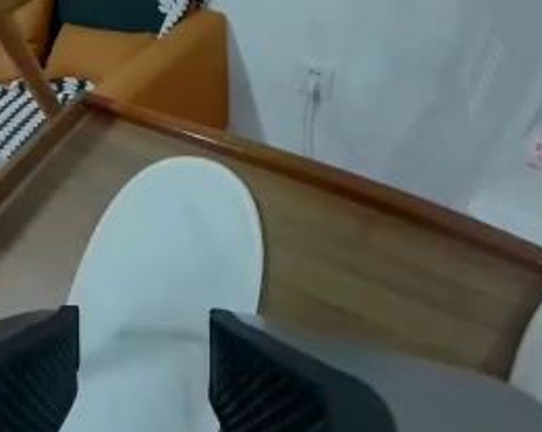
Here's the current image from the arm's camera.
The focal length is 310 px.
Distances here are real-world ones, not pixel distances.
<question>Measure the straight-line distance from the point at column 100, row 285 to the point at column 154, row 57. A rough figure will do.</question>
<answer>0.53 meters</answer>
<question>Depth comparison between the point at column 412, row 277 and the point at column 187, row 13: which is farther?</question>
<answer>the point at column 187, row 13</answer>
<question>If you stretched a string from the point at column 187, row 13 straight to the point at column 254, row 210, how long would it be? A rough figure will do.</question>
<answer>0.66 meters</answer>
<question>need distance the point at column 250, row 289 to the point at column 412, row 277
A rough figure will do.</question>
<answer>0.10 meters</answer>
<question>depth of the point at column 424, row 92 relative to the point at column 100, row 285, how much more
A rough figure will do.</question>
<answer>0.52 meters</answer>
<question>Check whether the distance from the camera to the point at column 154, row 57 exceeds 0.9 meters.</question>
<answer>no</answer>
<question>What's the distance to the point at column 254, row 210 from the camera position? A rough figure will do.</question>
<answer>0.20 meters</answer>
<question>Find the depth of the point at column 250, row 289. A rough figure will do.</question>
<answer>0.18 meters</answer>
